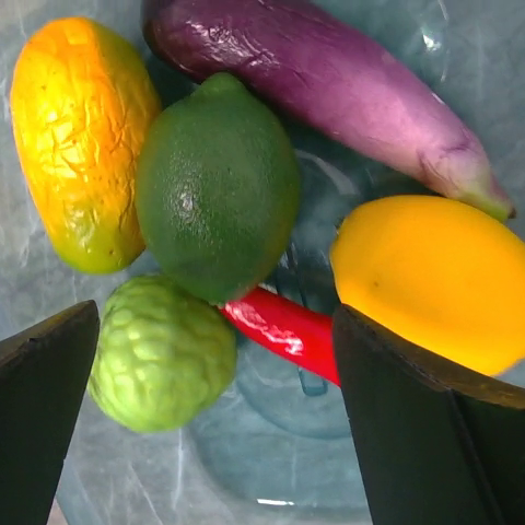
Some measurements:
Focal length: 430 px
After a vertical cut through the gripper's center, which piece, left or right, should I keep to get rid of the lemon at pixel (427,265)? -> left
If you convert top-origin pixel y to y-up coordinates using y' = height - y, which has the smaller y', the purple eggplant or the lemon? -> the lemon
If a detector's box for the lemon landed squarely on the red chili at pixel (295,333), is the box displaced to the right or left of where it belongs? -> left
